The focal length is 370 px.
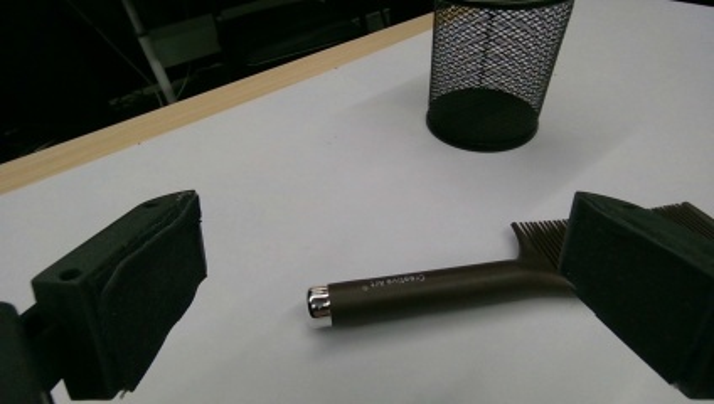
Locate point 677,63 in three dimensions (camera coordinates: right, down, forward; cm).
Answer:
(29.6, -12.7, 33.2)

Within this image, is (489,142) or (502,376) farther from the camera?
(489,142)

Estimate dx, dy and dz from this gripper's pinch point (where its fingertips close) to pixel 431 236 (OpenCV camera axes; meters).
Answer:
(0.032, 0.013, 0.089)

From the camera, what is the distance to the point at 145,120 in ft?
1.18

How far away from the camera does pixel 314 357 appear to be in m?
0.16

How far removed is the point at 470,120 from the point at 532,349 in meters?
0.15

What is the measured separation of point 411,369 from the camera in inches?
5.87

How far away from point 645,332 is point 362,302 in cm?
10.8

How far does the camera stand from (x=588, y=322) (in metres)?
0.16

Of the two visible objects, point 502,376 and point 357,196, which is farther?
point 357,196

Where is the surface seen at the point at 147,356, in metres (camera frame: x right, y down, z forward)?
(-0.040, 0.030, 0.070)

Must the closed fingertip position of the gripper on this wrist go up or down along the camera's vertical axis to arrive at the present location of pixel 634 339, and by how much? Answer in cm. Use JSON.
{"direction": "down", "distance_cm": 1.9}

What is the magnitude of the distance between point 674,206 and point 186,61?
158.7 centimetres

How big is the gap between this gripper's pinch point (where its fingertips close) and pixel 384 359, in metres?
0.07

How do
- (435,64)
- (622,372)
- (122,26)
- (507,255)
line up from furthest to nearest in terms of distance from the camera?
(122,26) → (435,64) → (507,255) → (622,372)

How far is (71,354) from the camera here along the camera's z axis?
5.8 cm

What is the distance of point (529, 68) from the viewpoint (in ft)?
0.71

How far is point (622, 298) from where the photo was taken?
0.232ft

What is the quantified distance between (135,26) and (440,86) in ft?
4.46

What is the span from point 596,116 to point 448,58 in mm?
138

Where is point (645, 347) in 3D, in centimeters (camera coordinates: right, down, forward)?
(5.3, 2.7, 6.6)

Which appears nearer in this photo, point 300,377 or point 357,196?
point 300,377

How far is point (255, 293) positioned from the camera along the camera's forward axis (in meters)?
0.18

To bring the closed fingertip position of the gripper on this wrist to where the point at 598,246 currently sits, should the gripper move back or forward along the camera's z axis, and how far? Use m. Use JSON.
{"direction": "back", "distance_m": 0.036}

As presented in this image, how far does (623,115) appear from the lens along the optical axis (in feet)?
0.91

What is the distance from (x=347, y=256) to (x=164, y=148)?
7.39 inches

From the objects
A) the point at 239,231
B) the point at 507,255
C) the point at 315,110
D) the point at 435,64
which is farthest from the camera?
the point at 315,110
